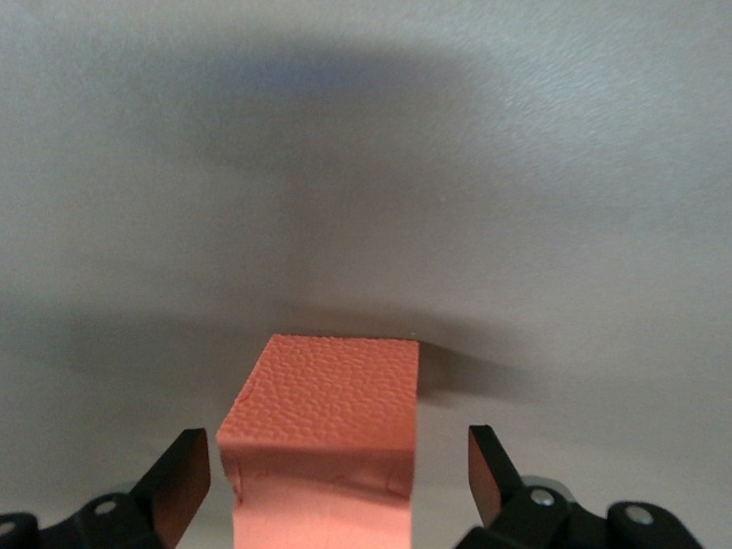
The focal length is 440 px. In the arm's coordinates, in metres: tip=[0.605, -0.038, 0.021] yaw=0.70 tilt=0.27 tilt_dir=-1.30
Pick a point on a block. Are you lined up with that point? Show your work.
Block: at (316, 435)
Going straight down, the gripper lands at: (339, 437)
Gap right in the picture ≈ -0.001 m
Gap up in the picture ≈ 0.025 m
Picture right, in the arm's axes = (cos(yaw), sin(yaw)) = (cos(0.70), sin(0.70)) = (0.765, 0.644)
Picture up, in the arm's axes = (-sin(yaw), cos(yaw)) = (-0.644, 0.765)
Move = gap right · picture right + gap up · picture up = -0.001 · (0.765, 0.644) + 0.025 · (-0.644, 0.765) = (-0.017, 0.018) m
Target = tip + move = (0.605, -0.038) + (-0.017, 0.018) = (0.588, -0.020) m
Length of the move = √((-0.017)² + 0.018²) = 0.025 m
Lined up (within 0.02 m)? 0.025 ≥ 0.02, so no
